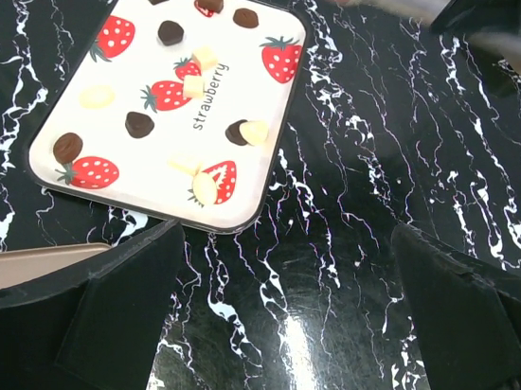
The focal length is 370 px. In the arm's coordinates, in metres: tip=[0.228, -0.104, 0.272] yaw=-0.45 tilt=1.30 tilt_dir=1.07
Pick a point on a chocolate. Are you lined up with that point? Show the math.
Chocolate: at (69, 145)
Where the gripper would land if lowered vertically: (245, 308)
Offset right in the picture: about -0.204 m
Offset up in the picture: about 0.163 m
Picture right, in the arm's axes = (cos(yaw), sin(yaw)) = (cos(-0.45), sin(-0.45)) = (0.900, -0.435)
Picture up, in the arm's axes = (-sin(yaw), cos(yaw)) = (0.435, 0.900)
Move = offset right * picture right + offset up * picture up = -0.204 * (0.900, -0.435) + 0.163 * (0.435, 0.900) = (-0.113, 0.235) m
New position = tip + move = (0.228, -0.104) + (-0.113, 0.235) = (0.115, 0.131) m
Length of the move = sqrt((-0.113)^2 + 0.235^2) = 0.261 m
Lined up (within 0.02 m)? 0.261 >= 0.02, so no
